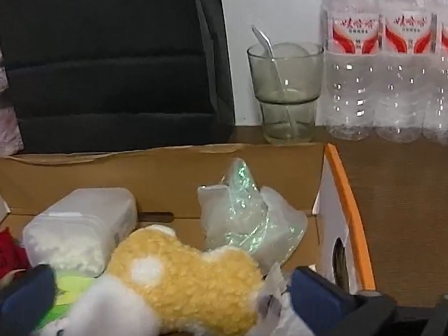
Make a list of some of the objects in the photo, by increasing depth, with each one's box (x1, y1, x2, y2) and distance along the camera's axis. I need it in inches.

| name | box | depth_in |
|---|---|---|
| iridescent plastic bag | [198, 158, 307, 274] | 10.3 |
| clear plastic container | [22, 188, 137, 276] | 10.8 |
| glass cup | [247, 43, 323, 143] | 15.6 |

